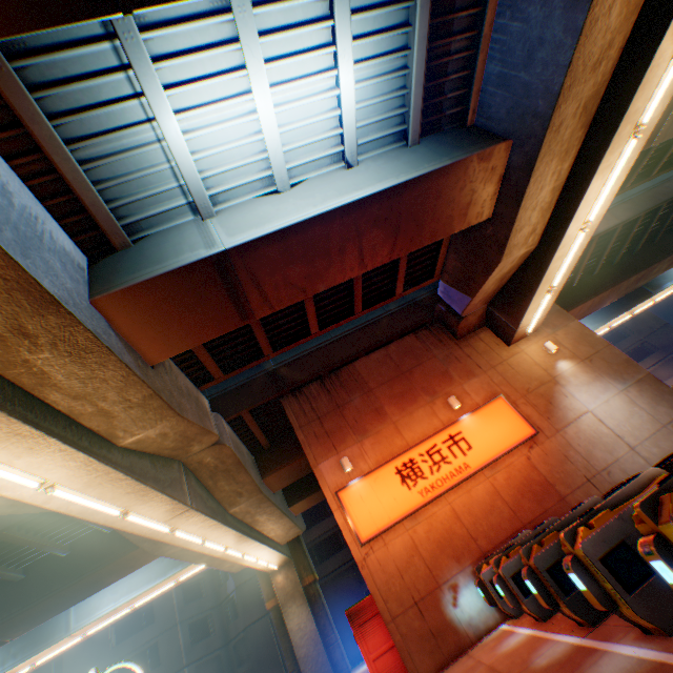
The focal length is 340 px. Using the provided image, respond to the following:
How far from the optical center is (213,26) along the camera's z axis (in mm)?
5508

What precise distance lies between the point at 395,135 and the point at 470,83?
6.87ft

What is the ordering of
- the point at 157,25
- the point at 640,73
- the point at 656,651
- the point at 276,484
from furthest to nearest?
the point at 276,484, the point at 640,73, the point at 157,25, the point at 656,651

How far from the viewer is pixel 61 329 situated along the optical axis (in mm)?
5195

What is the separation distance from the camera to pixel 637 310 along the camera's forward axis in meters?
26.0

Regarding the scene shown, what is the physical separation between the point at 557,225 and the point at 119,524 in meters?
14.3

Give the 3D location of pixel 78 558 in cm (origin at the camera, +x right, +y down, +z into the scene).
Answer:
(-1035, 892, 1349)

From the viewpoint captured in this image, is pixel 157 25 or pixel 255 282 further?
pixel 255 282

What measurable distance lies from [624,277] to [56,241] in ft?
85.0

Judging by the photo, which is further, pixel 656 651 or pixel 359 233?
pixel 359 233

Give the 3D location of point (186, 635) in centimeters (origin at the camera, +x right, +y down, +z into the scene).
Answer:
(-1264, 2523, 2838)

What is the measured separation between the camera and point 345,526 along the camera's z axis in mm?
10148

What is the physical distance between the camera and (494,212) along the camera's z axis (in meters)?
9.35

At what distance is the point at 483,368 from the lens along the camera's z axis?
42.6 feet

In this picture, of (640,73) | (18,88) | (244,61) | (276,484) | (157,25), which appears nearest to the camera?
(18,88)

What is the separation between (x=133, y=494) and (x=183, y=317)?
4.63 metres

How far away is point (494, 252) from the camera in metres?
9.98

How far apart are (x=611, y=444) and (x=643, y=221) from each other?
15.9 meters

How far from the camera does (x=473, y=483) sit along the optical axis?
1052cm

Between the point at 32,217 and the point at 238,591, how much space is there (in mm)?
34637

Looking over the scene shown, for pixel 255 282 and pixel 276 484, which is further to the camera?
pixel 276 484

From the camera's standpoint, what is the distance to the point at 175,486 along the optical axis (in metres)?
9.45

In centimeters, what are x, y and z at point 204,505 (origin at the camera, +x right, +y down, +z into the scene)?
(-430, 549, 1095)
